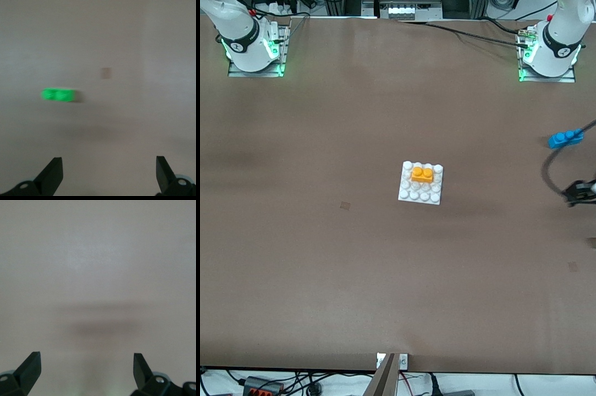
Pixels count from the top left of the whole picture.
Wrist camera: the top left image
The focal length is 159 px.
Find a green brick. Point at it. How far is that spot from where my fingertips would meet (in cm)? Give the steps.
Where the fingertips would meet: at (110, 159), depth ≈ 16.4 cm
Green brick: at (58, 94), depth ≈ 39.2 cm
Forward = object depth - fingertip depth = 39.2 - 16.4 = 22.8 cm
Right of the fingertips ≈ -14.3 cm
Down from the fingertips ≈ -7.4 cm
Distance = √(forward² + right² + down²) = √(22.8² + (-14.3)² + (-7.4)²) = 27.9 cm
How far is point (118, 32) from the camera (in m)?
0.42
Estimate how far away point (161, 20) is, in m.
0.41
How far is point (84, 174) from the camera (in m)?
0.45
